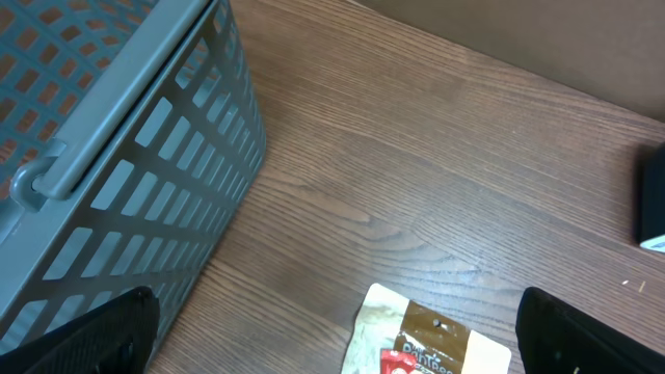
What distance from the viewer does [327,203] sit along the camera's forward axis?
0.396m

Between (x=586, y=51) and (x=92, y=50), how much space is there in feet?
1.776

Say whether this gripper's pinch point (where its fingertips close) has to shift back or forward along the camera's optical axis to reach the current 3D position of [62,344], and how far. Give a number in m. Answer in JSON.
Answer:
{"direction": "back", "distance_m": 0.033}

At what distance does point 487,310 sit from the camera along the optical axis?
358 mm

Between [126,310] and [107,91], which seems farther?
[107,91]

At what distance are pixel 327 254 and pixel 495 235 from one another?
0.620 ft

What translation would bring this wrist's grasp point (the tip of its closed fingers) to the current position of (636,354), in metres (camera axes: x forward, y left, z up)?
(-0.033, -0.057, 0.003)

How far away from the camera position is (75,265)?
0.171 meters

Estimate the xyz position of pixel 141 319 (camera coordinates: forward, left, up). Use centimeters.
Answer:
(8.3, 4.7, -3.3)

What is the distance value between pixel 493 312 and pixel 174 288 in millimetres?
323

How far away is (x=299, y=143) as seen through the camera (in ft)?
1.368

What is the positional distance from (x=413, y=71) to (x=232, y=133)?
0.260 m

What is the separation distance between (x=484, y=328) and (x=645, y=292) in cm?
17.6

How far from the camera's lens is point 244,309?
1.216 feet

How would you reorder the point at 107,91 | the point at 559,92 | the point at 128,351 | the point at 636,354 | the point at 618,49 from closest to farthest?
1. the point at 636,354
2. the point at 128,351
3. the point at 107,91
4. the point at 618,49
5. the point at 559,92

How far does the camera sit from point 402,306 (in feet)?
1.178

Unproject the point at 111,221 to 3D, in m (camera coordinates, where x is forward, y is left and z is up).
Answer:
(0.187, 0.124, -0.019)

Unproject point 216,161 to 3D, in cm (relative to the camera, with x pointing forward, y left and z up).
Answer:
(28.5, 9.9, 2.2)

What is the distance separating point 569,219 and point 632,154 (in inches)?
4.50

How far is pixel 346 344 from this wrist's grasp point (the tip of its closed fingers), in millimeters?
293

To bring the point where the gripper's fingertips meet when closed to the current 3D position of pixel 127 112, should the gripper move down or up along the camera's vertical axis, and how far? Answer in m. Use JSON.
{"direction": "up", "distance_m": 0.069}

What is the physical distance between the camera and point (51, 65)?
33.3 cm

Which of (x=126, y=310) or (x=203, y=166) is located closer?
(x=126, y=310)

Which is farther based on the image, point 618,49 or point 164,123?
point 618,49

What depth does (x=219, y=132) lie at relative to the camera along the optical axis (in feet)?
0.876

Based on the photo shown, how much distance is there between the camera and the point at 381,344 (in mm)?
334

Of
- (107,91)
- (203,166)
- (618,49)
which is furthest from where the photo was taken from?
(618,49)
